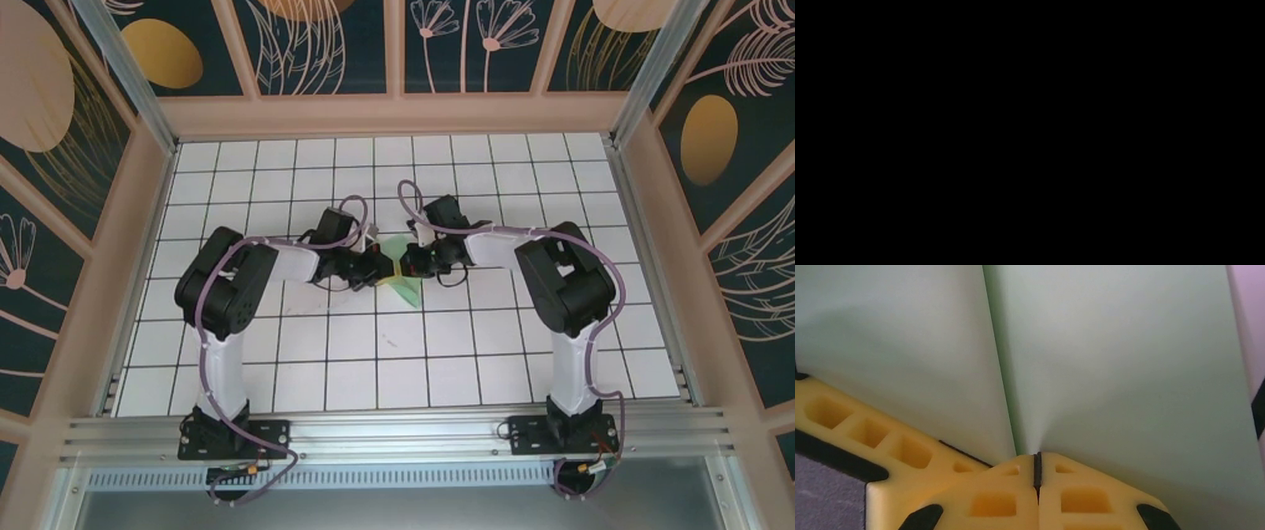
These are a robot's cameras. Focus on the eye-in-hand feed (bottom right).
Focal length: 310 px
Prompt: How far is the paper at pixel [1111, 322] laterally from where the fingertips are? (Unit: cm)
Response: right 1.8 centimeters

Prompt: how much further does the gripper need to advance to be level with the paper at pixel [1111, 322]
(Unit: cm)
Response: roughly 0.6 centimeters

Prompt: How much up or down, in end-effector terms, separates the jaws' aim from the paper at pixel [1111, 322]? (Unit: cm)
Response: up 4.5 centimeters

